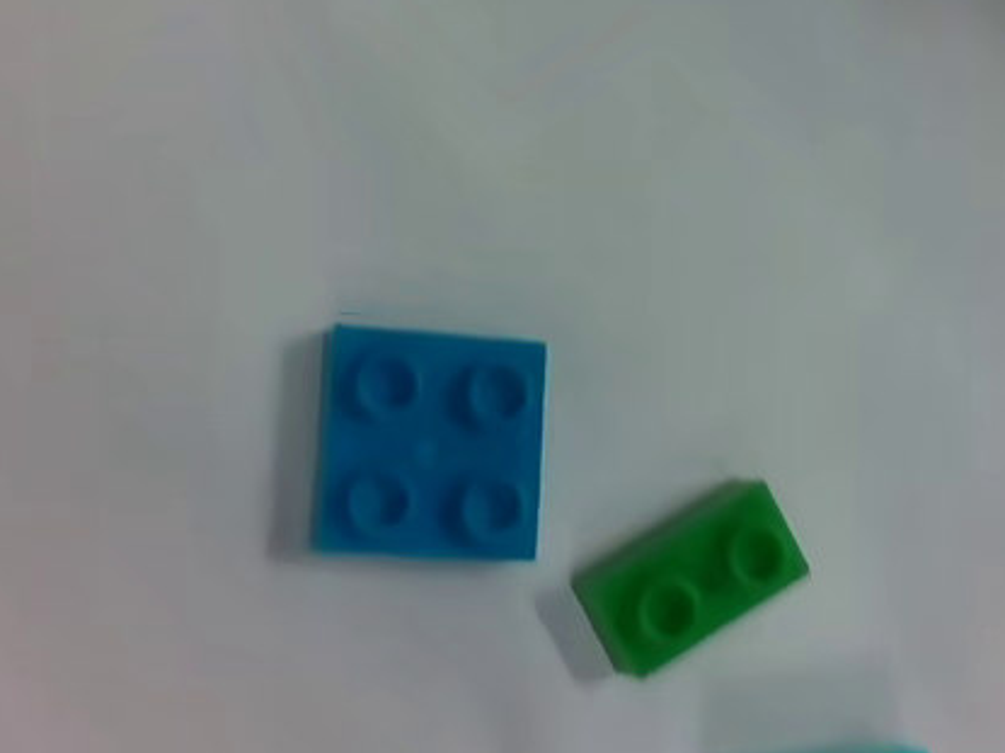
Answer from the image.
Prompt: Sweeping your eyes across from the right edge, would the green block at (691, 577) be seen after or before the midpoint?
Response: before

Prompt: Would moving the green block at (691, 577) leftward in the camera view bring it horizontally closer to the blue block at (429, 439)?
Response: yes

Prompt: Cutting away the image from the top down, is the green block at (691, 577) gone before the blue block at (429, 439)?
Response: no

